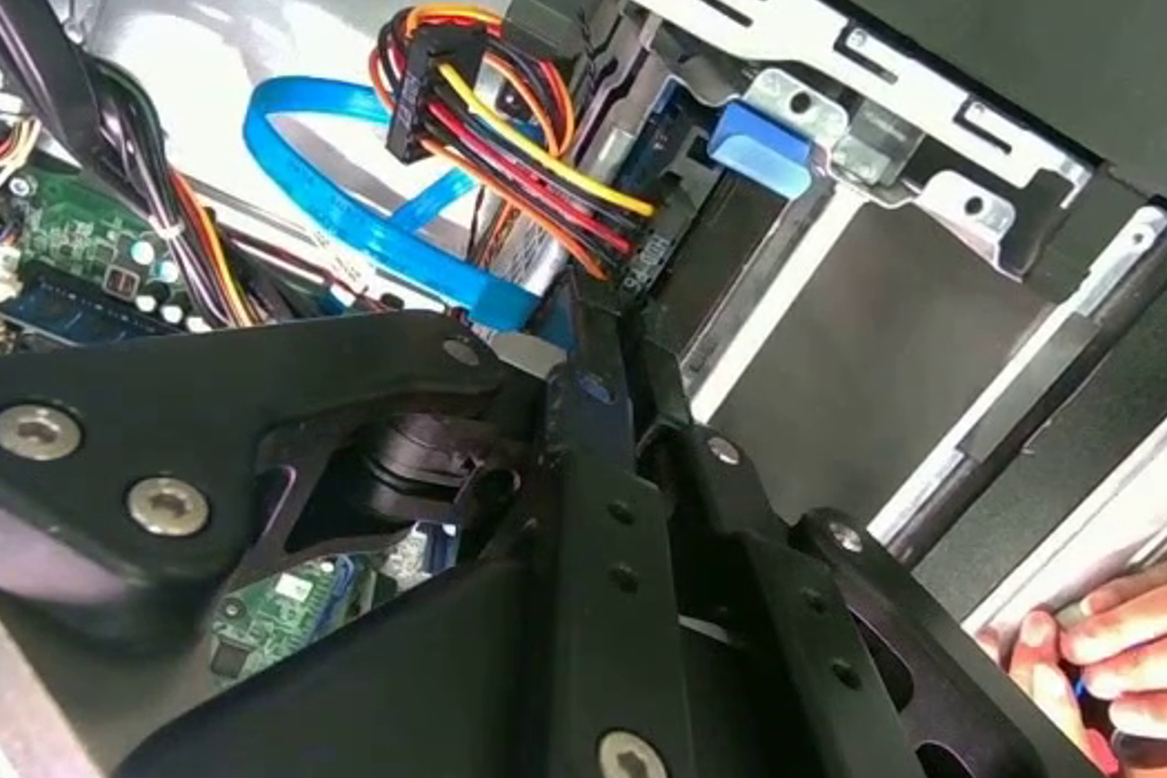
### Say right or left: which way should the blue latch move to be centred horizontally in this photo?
Left.

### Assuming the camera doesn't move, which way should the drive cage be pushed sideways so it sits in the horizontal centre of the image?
Left.

